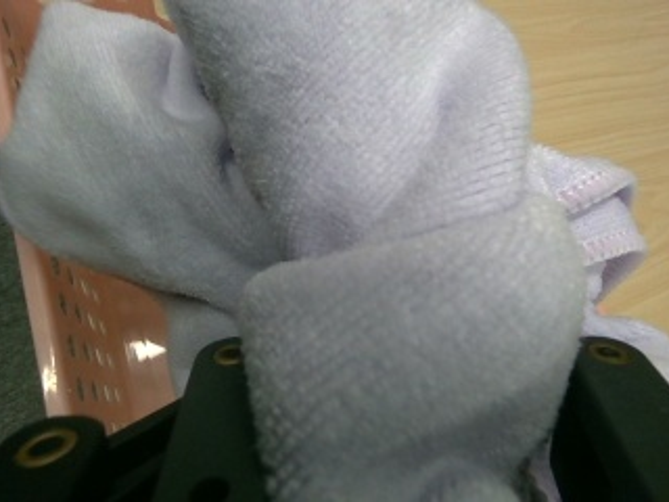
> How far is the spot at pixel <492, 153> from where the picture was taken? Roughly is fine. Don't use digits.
Six centimetres
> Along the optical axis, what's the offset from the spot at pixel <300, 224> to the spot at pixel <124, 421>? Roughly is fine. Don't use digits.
Twelve centimetres
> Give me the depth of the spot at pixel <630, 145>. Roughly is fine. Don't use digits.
Thirty-six centimetres
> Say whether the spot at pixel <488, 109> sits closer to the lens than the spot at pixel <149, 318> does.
Yes
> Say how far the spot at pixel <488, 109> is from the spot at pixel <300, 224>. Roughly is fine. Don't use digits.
Three centimetres
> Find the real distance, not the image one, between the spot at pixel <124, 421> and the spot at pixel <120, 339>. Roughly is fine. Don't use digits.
Four centimetres
